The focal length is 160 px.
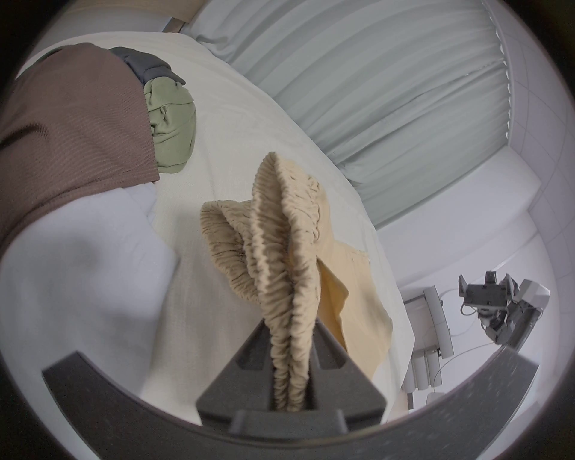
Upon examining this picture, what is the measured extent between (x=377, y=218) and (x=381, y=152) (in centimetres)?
96.2

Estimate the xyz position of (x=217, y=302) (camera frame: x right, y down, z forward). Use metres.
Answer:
(-0.057, 0.060, 0.115)

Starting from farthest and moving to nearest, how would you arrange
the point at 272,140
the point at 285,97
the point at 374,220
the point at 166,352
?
the point at 374,220 → the point at 285,97 → the point at 272,140 → the point at 166,352

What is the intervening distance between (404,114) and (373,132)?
0.300m

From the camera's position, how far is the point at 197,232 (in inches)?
5.13

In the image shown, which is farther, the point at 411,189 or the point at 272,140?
the point at 411,189

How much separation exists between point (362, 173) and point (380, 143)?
320mm

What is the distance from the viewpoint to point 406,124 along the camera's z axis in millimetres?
909

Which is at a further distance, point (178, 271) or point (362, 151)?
point (362, 151)

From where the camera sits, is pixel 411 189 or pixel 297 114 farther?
pixel 411 189

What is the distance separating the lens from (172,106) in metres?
0.113

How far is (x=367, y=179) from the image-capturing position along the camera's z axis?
1381mm

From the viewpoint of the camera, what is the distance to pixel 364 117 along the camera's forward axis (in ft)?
3.089

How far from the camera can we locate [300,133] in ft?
2.745

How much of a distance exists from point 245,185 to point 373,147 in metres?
1.378

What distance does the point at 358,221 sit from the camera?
716 mm

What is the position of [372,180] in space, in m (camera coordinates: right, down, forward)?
(0.841, -0.498, 1.385)

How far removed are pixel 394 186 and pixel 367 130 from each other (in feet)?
2.492

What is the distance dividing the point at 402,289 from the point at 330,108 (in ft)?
8.213

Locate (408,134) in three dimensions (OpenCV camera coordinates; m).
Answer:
(1.030, -0.815, 0.973)

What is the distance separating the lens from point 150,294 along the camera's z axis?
0.072 m

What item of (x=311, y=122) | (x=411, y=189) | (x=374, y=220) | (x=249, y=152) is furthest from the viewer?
(x=374, y=220)

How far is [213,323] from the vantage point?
0.340ft
